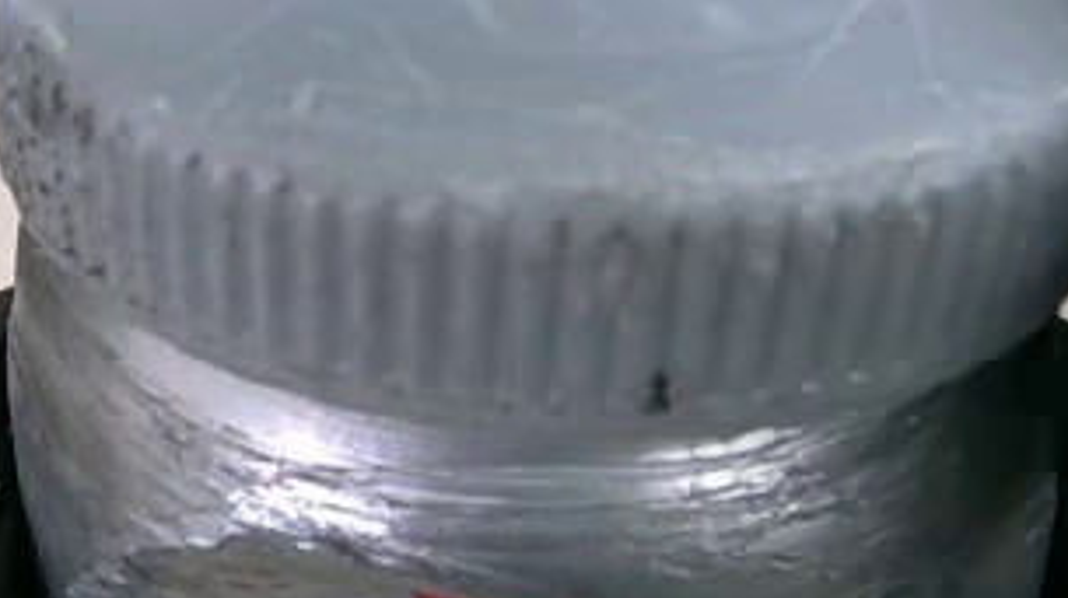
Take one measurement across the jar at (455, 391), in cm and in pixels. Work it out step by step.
Actual size ≈ 4.6 cm
Opposite edges: (15, 391), (1031, 391)
Size in the image = 1031 − 15 = 1016 px
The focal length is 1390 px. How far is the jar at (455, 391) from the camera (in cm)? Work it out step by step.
Distance from the camera = focal length × actual size / size in the image = 1390 × 4.6 / 1016 = 6.3 cm
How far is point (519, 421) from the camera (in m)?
0.052
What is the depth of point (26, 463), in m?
0.066
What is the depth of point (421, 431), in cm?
5.3
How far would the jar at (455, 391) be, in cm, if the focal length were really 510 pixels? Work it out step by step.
Distance from the camera = focal length × actual size / size in the image = 510 × 4.6 / 1016 = 2.3 cm
